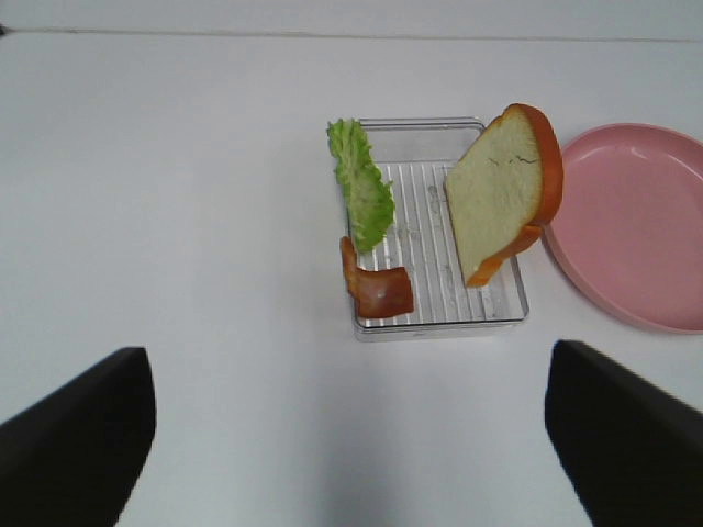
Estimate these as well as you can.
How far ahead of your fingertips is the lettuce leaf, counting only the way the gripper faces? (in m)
0.362 metres
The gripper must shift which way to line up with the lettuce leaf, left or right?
right
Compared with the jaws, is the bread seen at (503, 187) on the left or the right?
right
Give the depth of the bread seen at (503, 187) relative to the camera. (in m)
0.409 metres
